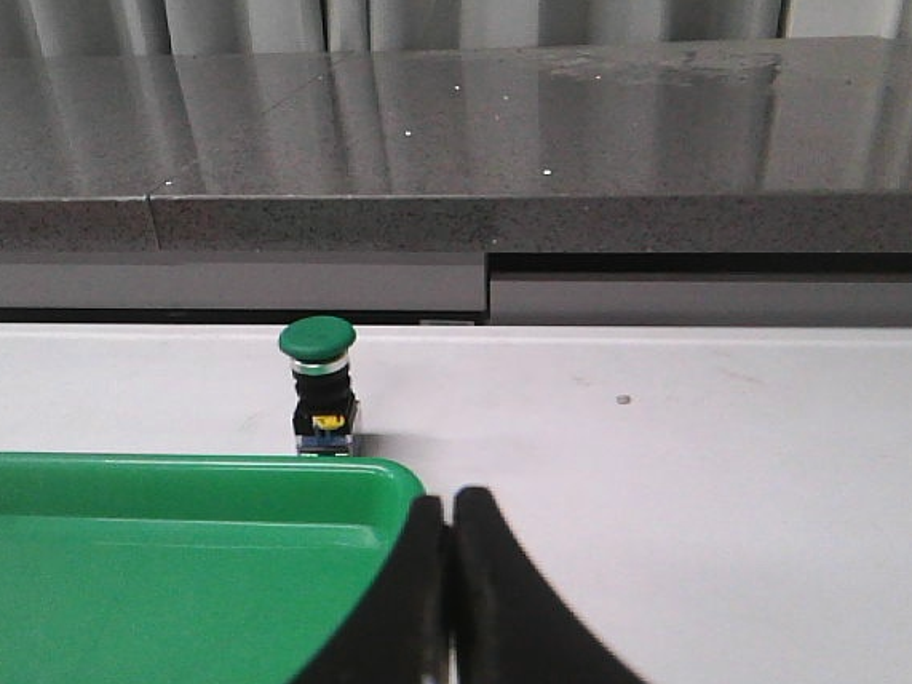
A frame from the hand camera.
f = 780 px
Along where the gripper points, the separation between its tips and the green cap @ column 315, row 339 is 265 mm.
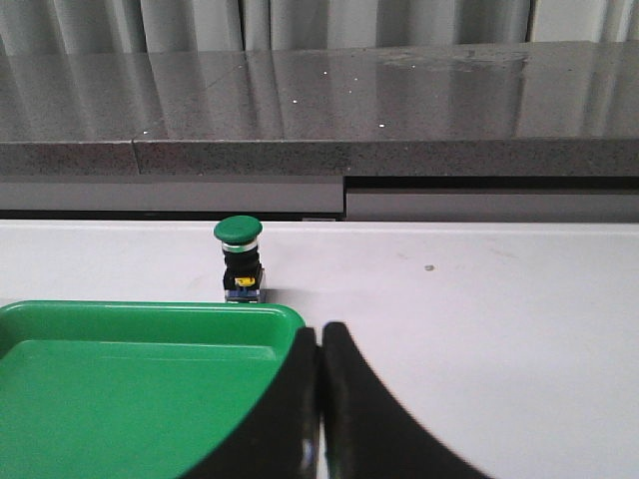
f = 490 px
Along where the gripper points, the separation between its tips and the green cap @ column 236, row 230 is 265 mm.
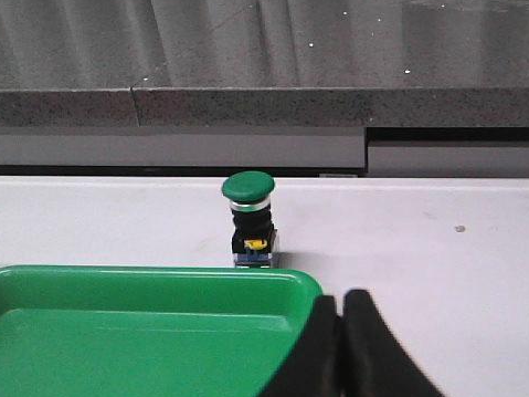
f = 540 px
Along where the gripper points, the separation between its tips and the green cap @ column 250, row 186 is 267 mm.
